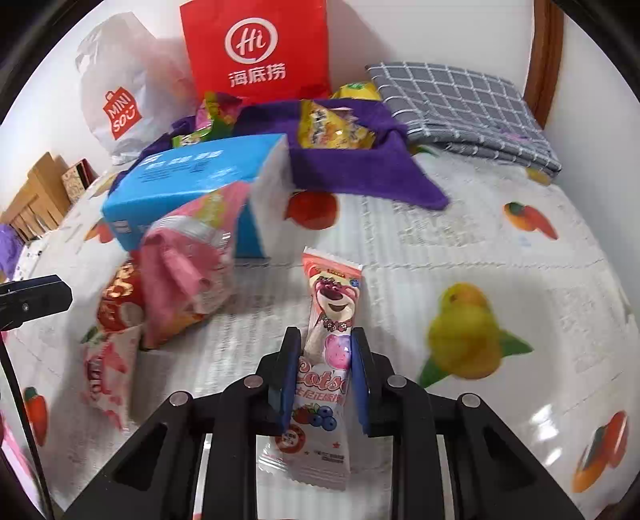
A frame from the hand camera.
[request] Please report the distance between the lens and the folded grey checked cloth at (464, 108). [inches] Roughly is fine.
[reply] 11 in, roughly.
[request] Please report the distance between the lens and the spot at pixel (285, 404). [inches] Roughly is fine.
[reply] 3 in, roughly.
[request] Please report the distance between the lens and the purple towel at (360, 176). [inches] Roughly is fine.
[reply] 8 in, roughly.
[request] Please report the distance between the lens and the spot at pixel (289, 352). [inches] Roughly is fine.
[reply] 4 in, roughly.
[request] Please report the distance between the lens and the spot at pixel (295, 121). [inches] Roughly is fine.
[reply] 13 in, roughly.
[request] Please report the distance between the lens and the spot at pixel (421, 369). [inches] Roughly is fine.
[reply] 5 in, roughly.
